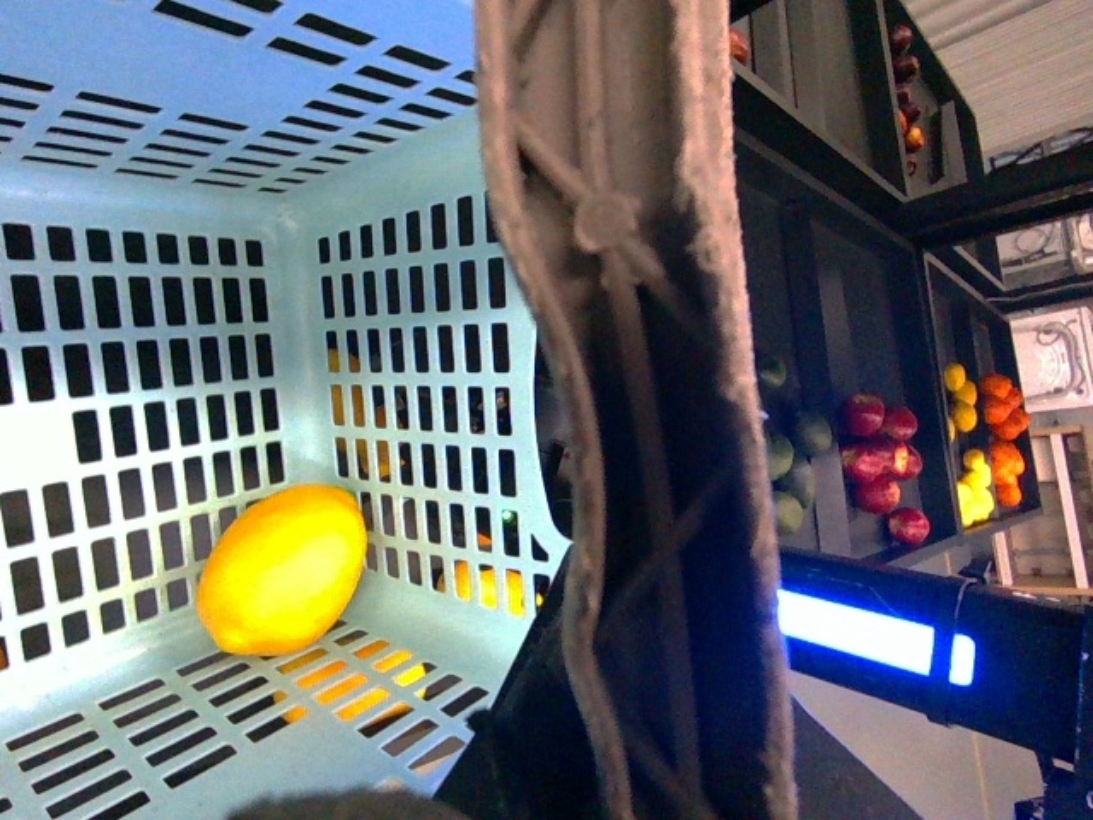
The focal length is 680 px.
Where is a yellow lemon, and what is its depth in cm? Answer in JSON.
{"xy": [282, 569], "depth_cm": 29.7}
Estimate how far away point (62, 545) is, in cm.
26.6
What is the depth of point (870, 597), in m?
0.270
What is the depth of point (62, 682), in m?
0.265
